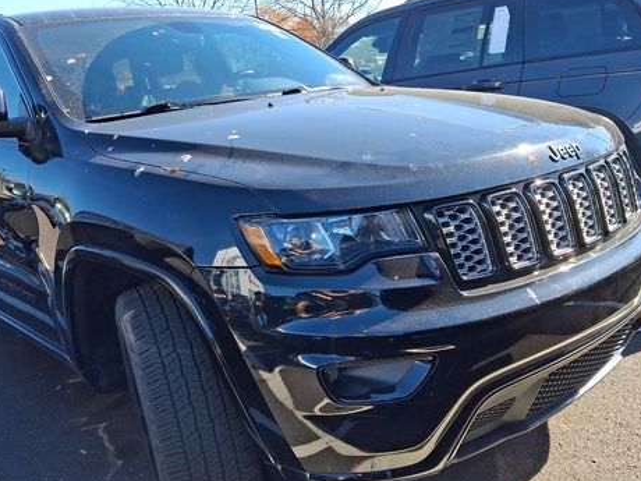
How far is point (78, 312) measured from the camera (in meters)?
2.42

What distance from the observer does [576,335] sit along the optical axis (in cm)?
195

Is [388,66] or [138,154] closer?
[138,154]

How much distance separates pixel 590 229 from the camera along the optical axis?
2.13 m

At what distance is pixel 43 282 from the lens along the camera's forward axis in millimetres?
2602

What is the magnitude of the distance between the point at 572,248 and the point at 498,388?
0.51 m

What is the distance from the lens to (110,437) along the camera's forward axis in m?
3.01

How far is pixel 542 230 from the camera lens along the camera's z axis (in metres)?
1.94

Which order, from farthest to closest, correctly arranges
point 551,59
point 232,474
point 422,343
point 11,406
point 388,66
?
point 388,66 → point 551,59 → point 11,406 → point 232,474 → point 422,343

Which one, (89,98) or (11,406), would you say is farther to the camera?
(11,406)

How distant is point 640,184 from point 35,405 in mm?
2978

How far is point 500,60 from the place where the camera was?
4785 mm

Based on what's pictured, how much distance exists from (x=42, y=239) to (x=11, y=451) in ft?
3.64

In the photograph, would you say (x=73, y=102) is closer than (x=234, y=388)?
No

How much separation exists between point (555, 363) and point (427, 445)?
1.49 feet

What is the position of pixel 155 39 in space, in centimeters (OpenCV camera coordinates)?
(-75, -91, 303)

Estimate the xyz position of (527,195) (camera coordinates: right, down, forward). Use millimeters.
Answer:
(577, -124, 1921)

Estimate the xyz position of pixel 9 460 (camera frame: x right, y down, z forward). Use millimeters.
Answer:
(-1372, 970, 2877)

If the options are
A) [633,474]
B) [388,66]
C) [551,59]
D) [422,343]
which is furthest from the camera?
[388,66]

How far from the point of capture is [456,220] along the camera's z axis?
5.90ft

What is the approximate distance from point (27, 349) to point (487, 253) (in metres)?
3.35

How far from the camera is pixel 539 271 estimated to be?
75.7 inches

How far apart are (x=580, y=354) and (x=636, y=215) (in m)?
0.70
